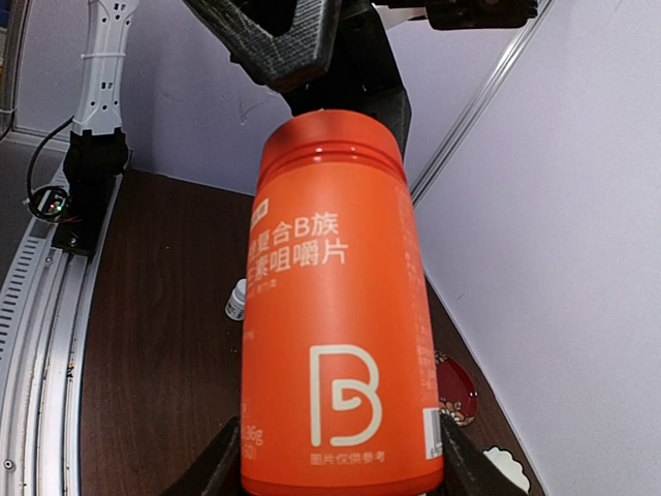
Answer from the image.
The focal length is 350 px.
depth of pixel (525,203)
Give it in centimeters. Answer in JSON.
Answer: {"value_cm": 68.4}
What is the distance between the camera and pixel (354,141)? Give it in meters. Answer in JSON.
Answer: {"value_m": 0.097}
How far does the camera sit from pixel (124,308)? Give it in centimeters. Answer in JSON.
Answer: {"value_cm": 39.3}
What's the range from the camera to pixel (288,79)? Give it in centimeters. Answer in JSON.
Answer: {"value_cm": 7.9}
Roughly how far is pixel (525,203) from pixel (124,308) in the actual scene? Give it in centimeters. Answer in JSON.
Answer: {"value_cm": 76.5}
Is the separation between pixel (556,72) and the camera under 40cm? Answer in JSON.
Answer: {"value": false}
